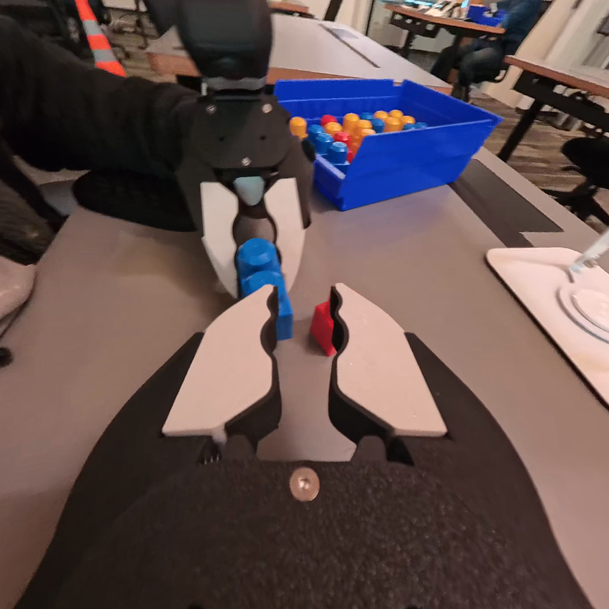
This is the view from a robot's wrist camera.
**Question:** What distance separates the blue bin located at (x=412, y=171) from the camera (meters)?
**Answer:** Roughly 0.375 meters

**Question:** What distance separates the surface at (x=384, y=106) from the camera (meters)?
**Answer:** Roughly 0.499 meters

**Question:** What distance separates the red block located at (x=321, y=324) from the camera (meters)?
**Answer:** Roughly 0.213 meters

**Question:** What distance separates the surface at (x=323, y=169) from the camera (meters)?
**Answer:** Roughly 0.340 meters

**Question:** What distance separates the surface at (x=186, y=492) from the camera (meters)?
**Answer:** Roughly 0.048 meters

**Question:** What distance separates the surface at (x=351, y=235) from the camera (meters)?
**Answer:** Roughly 0.336 meters

